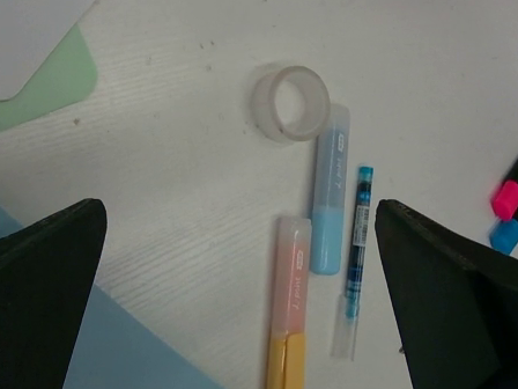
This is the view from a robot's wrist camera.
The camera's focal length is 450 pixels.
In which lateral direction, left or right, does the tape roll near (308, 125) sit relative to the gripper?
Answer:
The answer is right.
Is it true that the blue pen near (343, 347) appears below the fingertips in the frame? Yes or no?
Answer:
Yes.
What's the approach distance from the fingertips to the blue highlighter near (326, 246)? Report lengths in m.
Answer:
Estimated 0.066 meters.
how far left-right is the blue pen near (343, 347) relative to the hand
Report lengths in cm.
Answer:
Just about 7.0 centimeters right.
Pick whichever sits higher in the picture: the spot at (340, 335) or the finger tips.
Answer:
The finger tips are higher in the picture.
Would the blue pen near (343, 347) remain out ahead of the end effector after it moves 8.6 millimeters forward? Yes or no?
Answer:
yes
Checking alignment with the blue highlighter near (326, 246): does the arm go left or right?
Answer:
Easy: right.
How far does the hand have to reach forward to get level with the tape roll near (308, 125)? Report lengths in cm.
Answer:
12.9 centimeters ahead.
